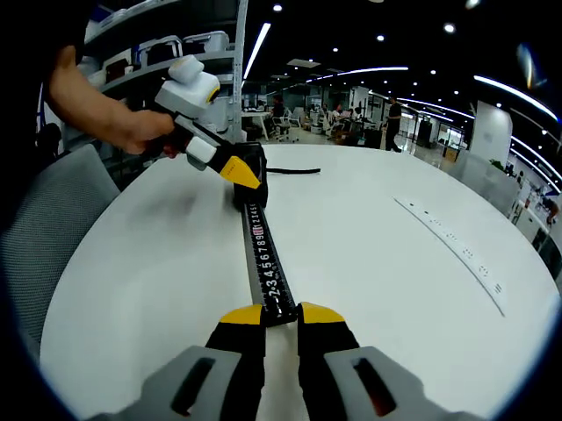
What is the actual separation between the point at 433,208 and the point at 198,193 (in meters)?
0.46

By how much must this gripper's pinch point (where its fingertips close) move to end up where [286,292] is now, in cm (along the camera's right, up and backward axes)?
(-0.2, 0.7, 0.0)

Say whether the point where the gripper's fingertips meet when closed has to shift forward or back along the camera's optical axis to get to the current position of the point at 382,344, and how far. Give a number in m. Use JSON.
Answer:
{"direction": "back", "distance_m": 0.020}

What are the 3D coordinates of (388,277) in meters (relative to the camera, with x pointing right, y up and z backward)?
(0.107, -0.062, -0.162)

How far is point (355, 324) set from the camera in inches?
4.86

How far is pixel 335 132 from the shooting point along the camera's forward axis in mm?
4361

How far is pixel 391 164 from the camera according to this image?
1.733 feet

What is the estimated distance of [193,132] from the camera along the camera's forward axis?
183 millimetres

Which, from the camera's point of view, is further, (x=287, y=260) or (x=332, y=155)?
(x=332, y=155)

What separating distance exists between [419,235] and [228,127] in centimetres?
126.5

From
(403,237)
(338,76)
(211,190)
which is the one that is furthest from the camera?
(338,76)

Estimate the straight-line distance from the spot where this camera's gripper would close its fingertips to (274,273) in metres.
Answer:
0.03

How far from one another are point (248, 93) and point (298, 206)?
6.38 metres

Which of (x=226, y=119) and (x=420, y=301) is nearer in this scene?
(x=420, y=301)

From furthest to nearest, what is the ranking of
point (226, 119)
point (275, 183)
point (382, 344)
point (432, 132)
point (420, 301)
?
point (432, 132) → point (226, 119) → point (275, 183) → point (420, 301) → point (382, 344)

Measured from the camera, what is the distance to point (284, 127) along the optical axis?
425.0 centimetres

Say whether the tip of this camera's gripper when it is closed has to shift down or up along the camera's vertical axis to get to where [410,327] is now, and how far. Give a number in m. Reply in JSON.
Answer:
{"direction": "down", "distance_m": 0.035}

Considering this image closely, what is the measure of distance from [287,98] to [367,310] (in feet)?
21.27

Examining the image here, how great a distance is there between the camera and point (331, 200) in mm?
291

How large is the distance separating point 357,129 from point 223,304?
16.302ft

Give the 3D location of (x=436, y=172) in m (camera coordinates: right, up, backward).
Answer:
(0.636, 0.186, -0.565)

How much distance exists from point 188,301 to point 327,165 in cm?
41.9

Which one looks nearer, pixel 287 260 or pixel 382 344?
pixel 382 344

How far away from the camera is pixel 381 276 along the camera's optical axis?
16.4 cm

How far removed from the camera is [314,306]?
9.8cm

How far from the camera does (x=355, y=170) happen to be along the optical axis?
431mm

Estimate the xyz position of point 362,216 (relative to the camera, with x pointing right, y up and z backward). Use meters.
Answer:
(0.114, 0.001, -0.255)
